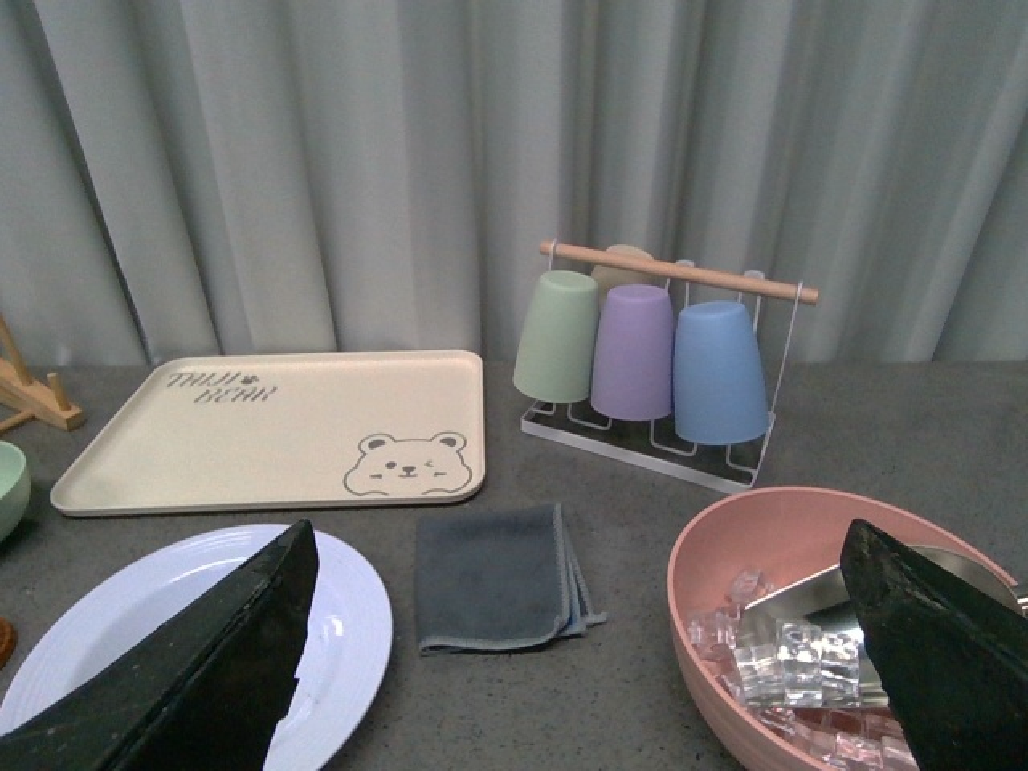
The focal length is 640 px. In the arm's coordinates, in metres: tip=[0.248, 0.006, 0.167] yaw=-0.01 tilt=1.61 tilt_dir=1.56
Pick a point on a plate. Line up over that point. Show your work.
Plate: at (347, 619)
Going straight down, the gripper lands: below the image
Error right in the image ≈ -0.123 m
Error up in the image ≈ 0.226 m
Image right, in the arm's axes = (cos(yaw), sin(yaw)) = (cos(-0.01), sin(-0.01)) = (1.000, -0.010)
Image up, in the arm's axes = (-sin(yaw), cos(yaw)) = (0.010, 1.000)
Move = error right * image right + error up * image up = -0.123 * (1.000, -0.010) + 0.226 * (0.010, 1.000) = (-0.121, 0.227) m
Target = tip + move = (0.248, 0.006) + (-0.121, 0.227) = (0.127, 0.233) m
Length of the move = sqrt((-0.121)^2 + 0.227^2) = 0.257 m
Already lined up (within 0.02 m)? 0.257 >= 0.02, so no
